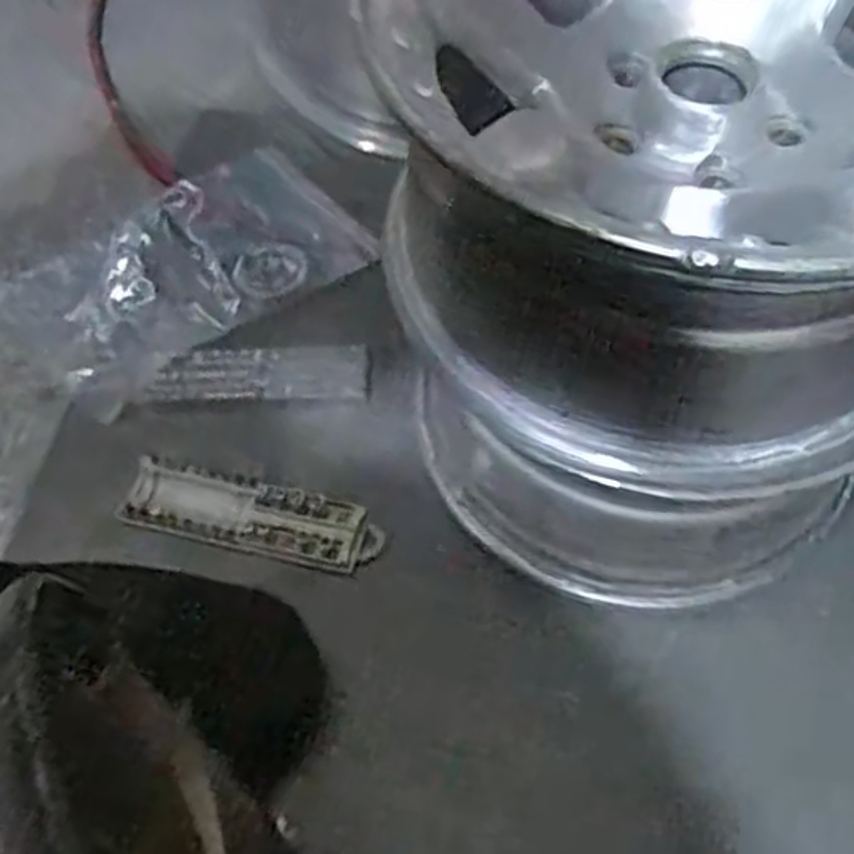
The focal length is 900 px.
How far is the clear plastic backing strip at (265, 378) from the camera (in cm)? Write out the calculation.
Opposite edges: (138, 379), (370, 372)
Real span ≈ 20.2 cm
Span in the image = sqrt((370 - 138)^2 + (379 - 372)^2) = 232 px
Distance = focal length * real span / span in the image = 900 * 20.2 / 232 = 78.4 cm
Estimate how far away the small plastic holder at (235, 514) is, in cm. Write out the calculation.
Opposite edges: (129, 487), (385, 547)
Real span ≈ 20.9 cm
Span in the image = sqrt((385 - 129)^2 + (547 - 487)^2) = 263 px
Distance = focal length * real span / span in the image = 900 * 20.9 / 263 = 71.5 cm
